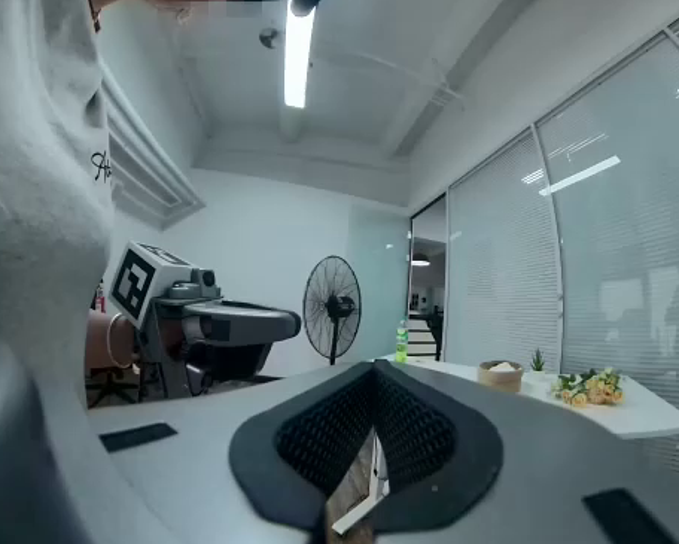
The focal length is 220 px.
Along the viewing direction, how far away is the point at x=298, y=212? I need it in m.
About 2.730 metres.

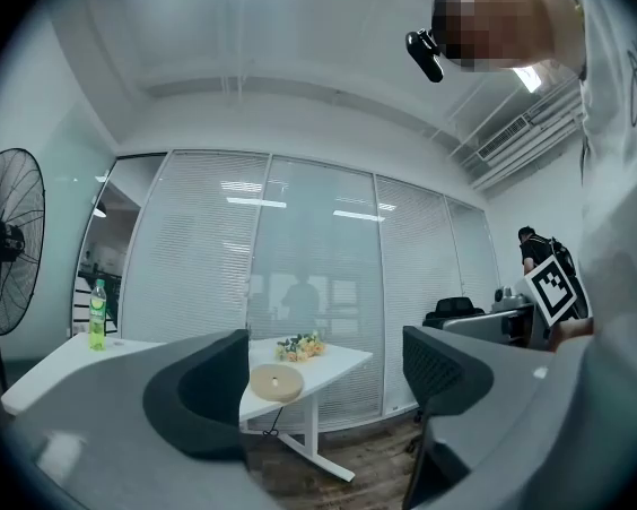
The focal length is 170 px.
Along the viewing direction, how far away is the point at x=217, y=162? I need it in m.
About 1.382 metres.

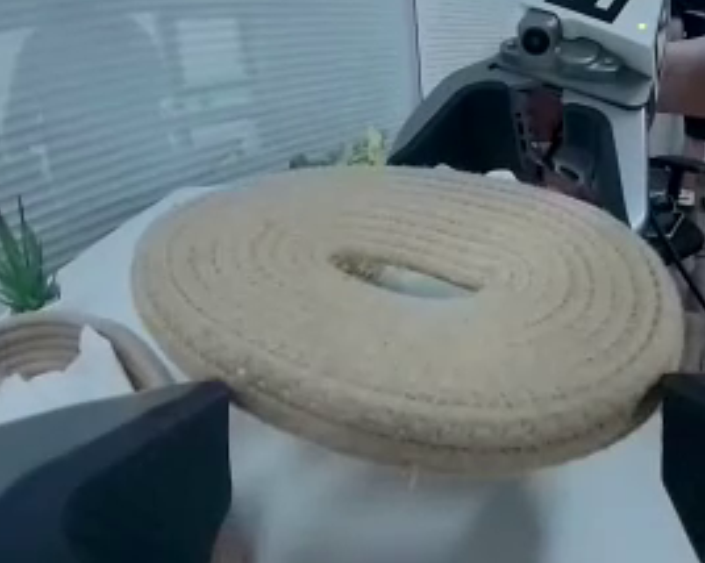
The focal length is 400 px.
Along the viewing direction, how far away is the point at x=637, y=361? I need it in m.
About 0.094 metres.

